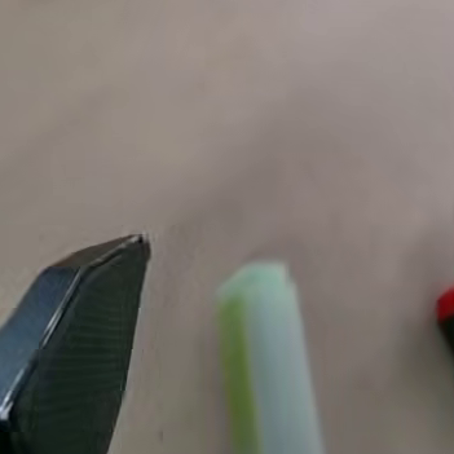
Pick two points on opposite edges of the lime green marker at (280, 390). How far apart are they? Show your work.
Actual size ~ 2.1 cm
Opposite edges: (227, 399), (310, 385)
Apparent size = sqrt((310 - 227)**2 + (399 - 385)**2) = 84 px
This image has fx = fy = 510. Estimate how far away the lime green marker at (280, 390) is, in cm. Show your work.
Distance = focal length * actual size / apparent size = 510 * 2.1 / 84 = 12.8 cm
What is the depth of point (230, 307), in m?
0.134
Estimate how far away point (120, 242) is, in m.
0.092
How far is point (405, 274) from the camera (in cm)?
14.8
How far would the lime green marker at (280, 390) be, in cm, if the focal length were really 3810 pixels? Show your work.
Distance = focal length * actual size / apparent size = 3810 * 2.1 / 84 = 95.2 cm
